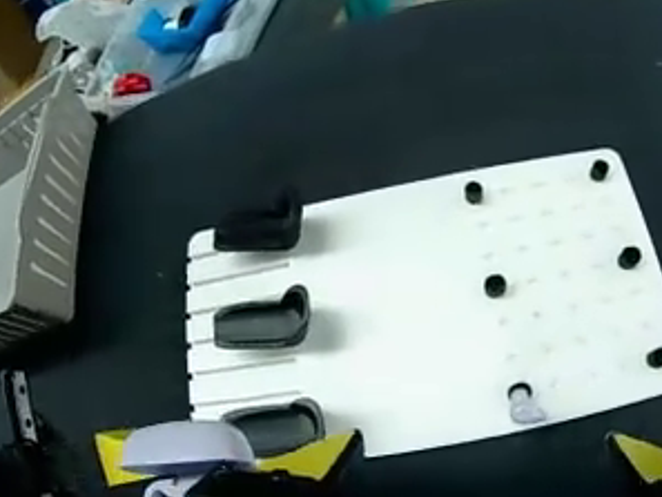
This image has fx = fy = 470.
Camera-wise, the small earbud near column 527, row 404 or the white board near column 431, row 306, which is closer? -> the small earbud
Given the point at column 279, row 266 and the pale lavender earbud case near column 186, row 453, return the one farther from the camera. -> the point at column 279, row 266
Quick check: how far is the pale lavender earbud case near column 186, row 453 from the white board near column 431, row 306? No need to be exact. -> roughly 7 in
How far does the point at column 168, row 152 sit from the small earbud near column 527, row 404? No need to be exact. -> roughly 14 in
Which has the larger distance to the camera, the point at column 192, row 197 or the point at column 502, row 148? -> the point at column 192, row 197
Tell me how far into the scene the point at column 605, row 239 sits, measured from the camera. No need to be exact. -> roughly 9 in
